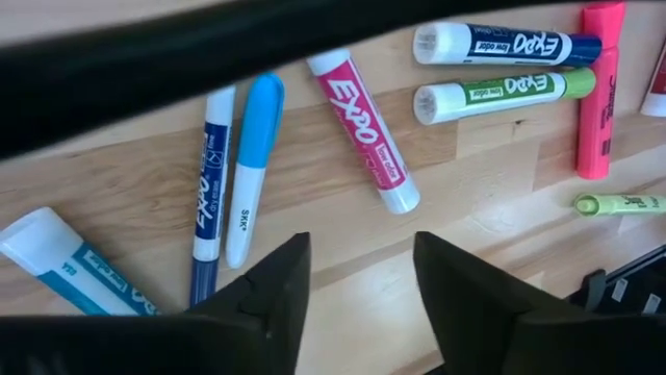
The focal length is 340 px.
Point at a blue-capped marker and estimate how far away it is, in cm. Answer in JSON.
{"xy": [262, 118], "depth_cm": 13.0}
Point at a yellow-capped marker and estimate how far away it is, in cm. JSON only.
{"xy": [595, 204], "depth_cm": 25.8}
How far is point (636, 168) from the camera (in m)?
0.29
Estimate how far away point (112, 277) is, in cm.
12.8
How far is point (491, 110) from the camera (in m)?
0.17
